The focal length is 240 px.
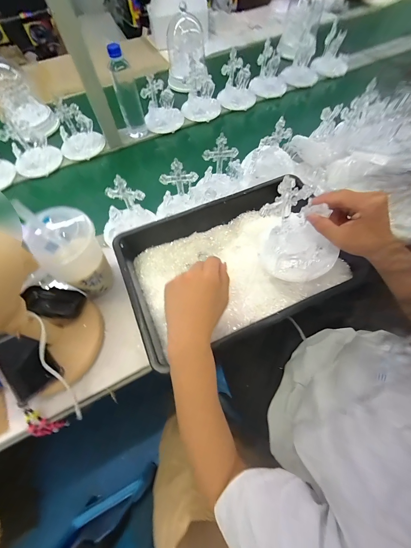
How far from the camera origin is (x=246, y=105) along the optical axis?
0.815 metres

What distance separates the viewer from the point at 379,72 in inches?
35.82

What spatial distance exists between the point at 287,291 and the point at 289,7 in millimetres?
1360

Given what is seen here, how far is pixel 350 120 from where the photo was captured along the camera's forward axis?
23.38 inches

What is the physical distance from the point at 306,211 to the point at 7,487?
1.392m

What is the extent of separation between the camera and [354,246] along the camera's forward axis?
0.346m

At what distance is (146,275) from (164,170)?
483 mm

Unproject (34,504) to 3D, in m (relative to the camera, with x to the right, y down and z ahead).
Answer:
(-0.662, 0.895, 0.915)

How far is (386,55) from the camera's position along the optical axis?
87.2cm

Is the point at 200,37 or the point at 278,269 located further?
the point at 200,37

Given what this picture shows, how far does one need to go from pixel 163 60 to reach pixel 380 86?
35.38 inches

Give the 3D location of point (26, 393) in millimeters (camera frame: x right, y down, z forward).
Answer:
(-395, 264, 520)

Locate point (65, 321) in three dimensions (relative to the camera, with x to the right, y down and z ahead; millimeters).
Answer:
(-264, 90, 445)

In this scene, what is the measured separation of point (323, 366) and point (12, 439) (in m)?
0.548

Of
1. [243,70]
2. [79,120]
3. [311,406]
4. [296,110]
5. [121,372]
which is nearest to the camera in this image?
[311,406]

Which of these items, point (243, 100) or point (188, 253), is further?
point (243, 100)

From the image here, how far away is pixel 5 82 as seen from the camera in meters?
0.663

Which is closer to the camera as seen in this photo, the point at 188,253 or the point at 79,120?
the point at 188,253

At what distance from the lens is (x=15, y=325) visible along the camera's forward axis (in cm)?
34.3

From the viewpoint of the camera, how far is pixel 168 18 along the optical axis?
0.949 meters

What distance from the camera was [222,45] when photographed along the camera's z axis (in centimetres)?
105.8

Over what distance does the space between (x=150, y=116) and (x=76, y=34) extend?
0.260 metres

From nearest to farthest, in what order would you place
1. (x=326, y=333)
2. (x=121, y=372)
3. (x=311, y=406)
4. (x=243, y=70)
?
(x=311, y=406)
(x=121, y=372)
(x=326, y=333)
(x=243, y=70)
